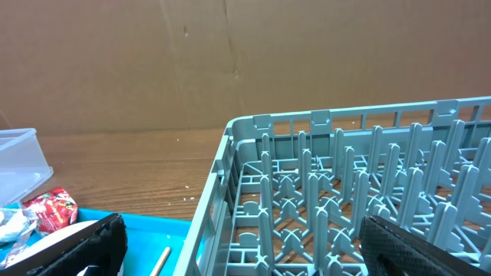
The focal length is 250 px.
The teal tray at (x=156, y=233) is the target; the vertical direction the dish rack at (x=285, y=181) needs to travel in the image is down.
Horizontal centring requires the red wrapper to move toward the right.
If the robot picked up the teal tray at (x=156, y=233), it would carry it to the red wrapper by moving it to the left in the frame.
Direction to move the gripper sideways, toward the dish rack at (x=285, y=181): right.
